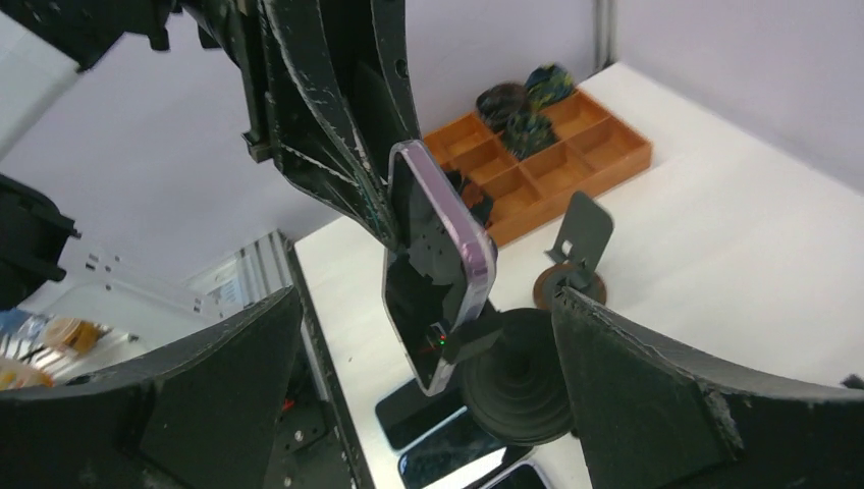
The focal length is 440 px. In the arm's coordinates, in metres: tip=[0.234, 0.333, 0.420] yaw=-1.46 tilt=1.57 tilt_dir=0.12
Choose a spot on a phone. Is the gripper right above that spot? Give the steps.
Phone: at (439, 234)
Spot straight below the gripper: (455, 350)
Error right in the picture ≈ 0.004 m
Error up in the picture ≈ 0.029 m
Picture right, in the arm's axes = (cos(yaw), sin(yaw)) = (cos(-1.46), sin(-1.46)) = (0.111, -0.994)
Picture up, in the arm's axes = (-sin(yaw), cos(yaw)) = (0.994, 0.111)
Move = error right × picture right + error up × picture up = 0.004 × (0.111, -0.994) + 0.029 × (0.994, 0.111) = (0.029, -0.001) m
Goal = tip + move = (0.234, 0.333) + (0.029, -0.001) = (0.263, 0.332) m
Length of the move = √(0.029² + (-0.001)²) = 0.029 m
Lined up (within 0.02 m)? 0.029 ≥ 0.02, so no
